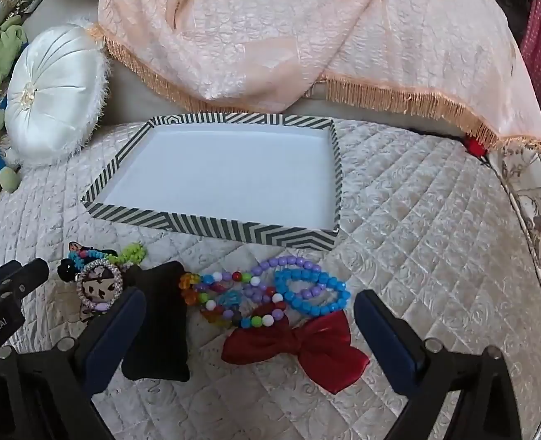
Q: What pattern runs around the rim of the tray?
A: The rim has black and white stripes.
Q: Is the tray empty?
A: Yes, it is empty.
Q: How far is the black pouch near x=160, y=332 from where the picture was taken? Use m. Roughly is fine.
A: 0.17
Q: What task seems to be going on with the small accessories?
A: Likely sorting accessories into a tray
